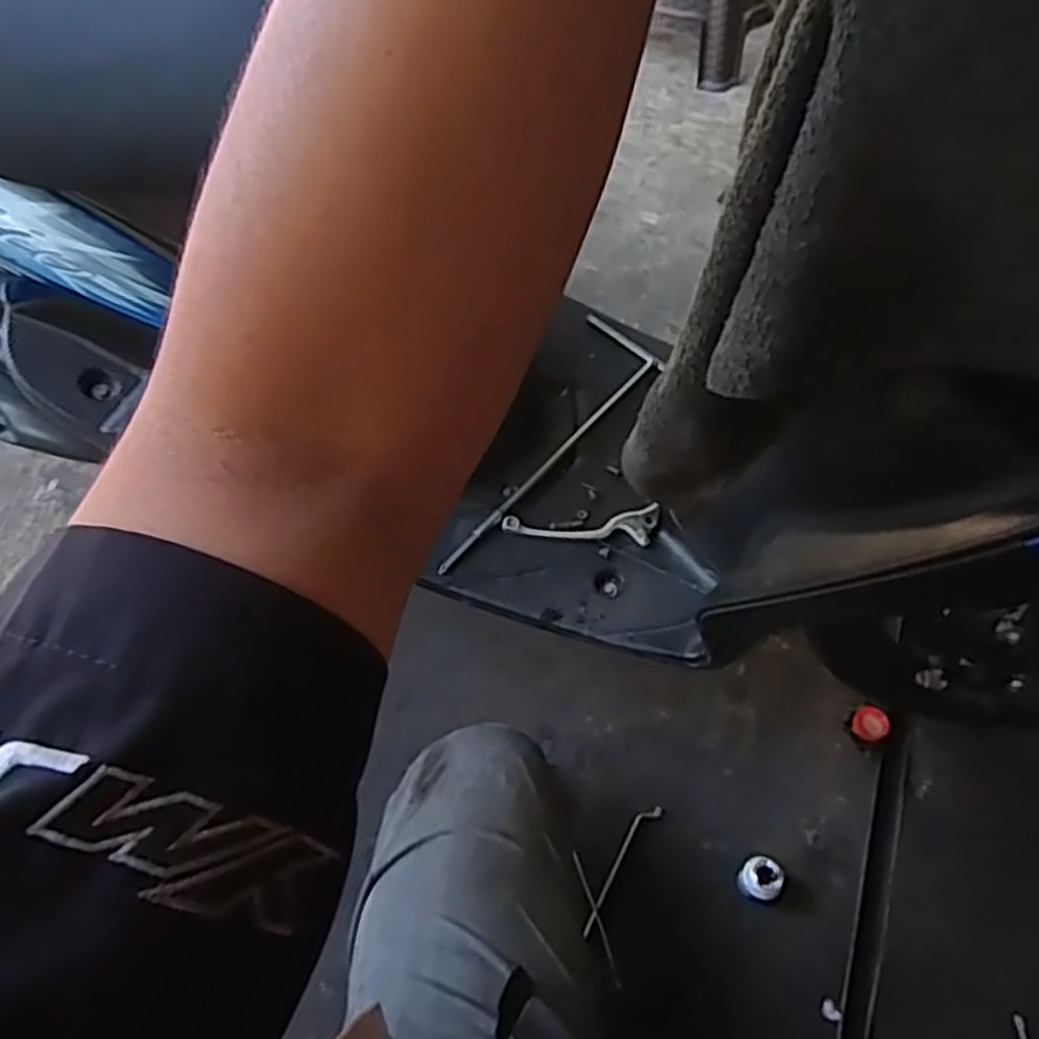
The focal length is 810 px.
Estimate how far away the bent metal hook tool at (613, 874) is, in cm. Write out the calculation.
Edges: (659, 806), (582, 935)
Real span across the view ≈ 17.1 cm
Span in the image = √((659 - 582)² + (935 - 806)²) = 150 px
Depth = focal length × real span / span in the image = 810 × 17.1 / 150 = 92.3 cm
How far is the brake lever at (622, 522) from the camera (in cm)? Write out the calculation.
Edges: (500, 528), (660, 515)
Real span across the view ≈ 16.6 cm
Span in the image = √((660 - 500)² + (528 - 515)²) = 161 px
Depth = focal length × real span / span in the image = 810 × 16.6 / 161 = 83.5 cm
